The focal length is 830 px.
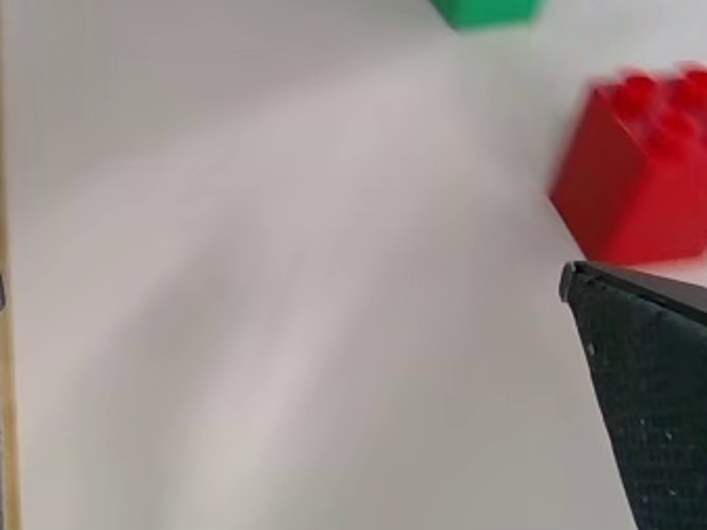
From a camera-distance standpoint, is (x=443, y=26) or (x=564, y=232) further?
(x=443, y=26)

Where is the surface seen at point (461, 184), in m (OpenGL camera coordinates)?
(0.029, 0.022, -0.227)

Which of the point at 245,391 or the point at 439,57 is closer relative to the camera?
the point at 245,391

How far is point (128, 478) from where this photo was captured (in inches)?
6.31

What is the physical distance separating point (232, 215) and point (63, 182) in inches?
1.85

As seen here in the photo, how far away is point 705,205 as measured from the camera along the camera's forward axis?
0.197m

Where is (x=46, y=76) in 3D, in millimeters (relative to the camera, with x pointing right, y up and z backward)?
(-94, 58, -243)

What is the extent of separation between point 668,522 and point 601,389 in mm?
19

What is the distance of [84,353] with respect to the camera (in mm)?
178

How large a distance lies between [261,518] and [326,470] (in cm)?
1.6

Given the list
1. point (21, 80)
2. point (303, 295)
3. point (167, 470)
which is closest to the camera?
point (167, 470)

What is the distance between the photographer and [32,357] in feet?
0.578

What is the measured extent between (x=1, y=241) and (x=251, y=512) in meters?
0.095

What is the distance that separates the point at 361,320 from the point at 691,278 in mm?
81

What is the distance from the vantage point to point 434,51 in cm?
26.8

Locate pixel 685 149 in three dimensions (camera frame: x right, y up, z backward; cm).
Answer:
(7.1, 2.5, -18.6)

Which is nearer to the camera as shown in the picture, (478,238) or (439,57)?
(478,238)

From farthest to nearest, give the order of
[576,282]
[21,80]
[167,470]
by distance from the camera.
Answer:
[21,80] > [167,470] > [576,282]

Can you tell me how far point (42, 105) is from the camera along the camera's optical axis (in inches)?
9.19

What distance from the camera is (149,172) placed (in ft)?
0.718

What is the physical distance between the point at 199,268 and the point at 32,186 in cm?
5.4

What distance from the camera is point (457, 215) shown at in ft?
0.716

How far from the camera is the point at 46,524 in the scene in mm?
153
